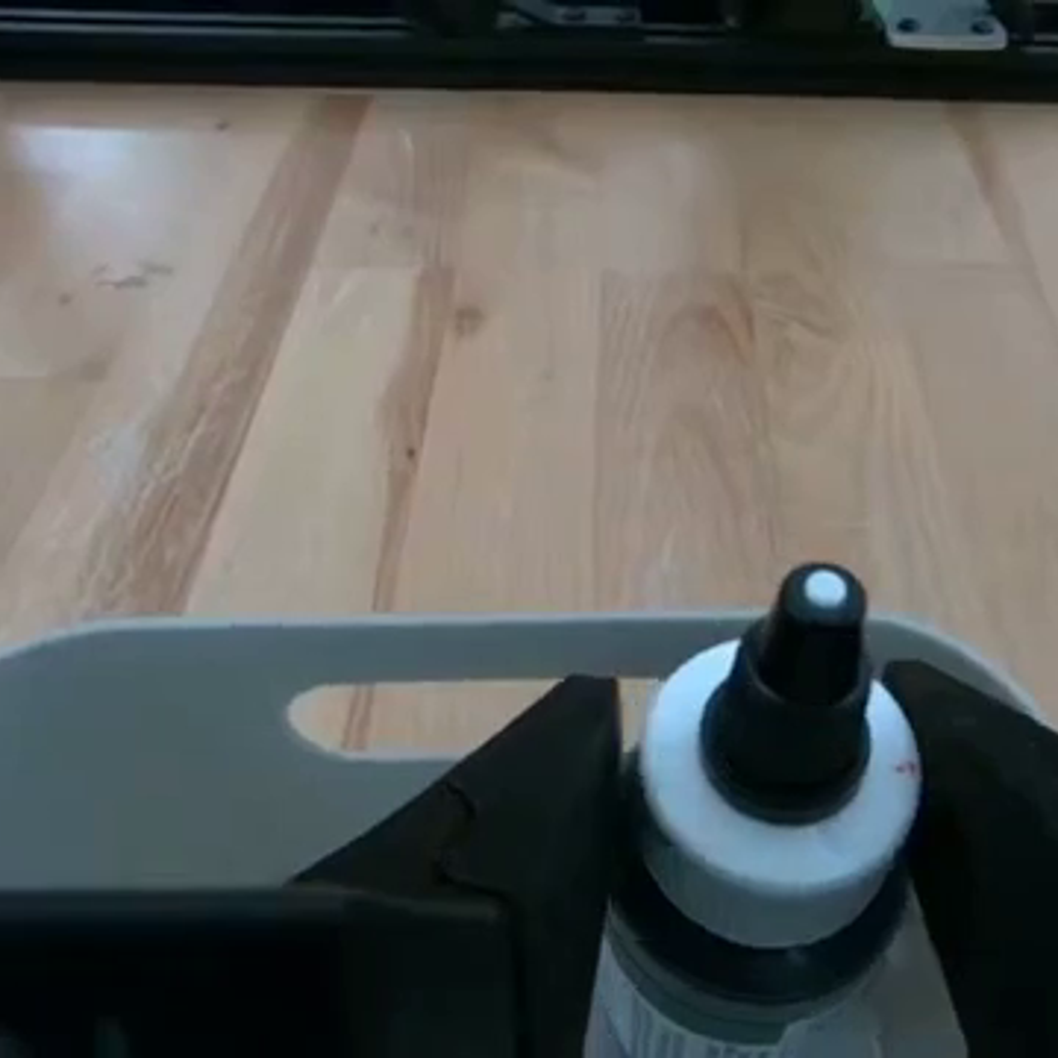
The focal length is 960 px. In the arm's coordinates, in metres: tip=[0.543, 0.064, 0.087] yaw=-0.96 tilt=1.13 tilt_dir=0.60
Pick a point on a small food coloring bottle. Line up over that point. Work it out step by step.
Small food coloring bottle: at (783, 771)
Spot straight below the gripper: (719, 968)
Gap right in the image ≈ 0.000 m
Gap up in the image ≈ -0.019 m (measured in the arm's xy plane; from this camera angle, the point appears above the landing spot)
Image right, in the arm's axes = (cos(yaw), sin(yaw)) = (cos(-0.96), sin(-0.96)) = (0.574, -0.819)
Image up, in the arm's axes = (-sin(yaw), cos(yaw)) = (0.819, 0.574)
Move = gap right * image right + gap up * image up = 0.000 * (0.574, -0.819) + (-0.019) * (0.819, 0.574) = (-0.016, -0.011) m
Target = tip + move = (0.543, 0.064) + (-0.016, -0.011) = (0.527, 0.053) m
Distance to move = sqrt((-0.016)^2 + (-0.011)^2) = 0.019 m
Lined up before the move (within 0.02 m)? 0.019 < 0.02, so yes
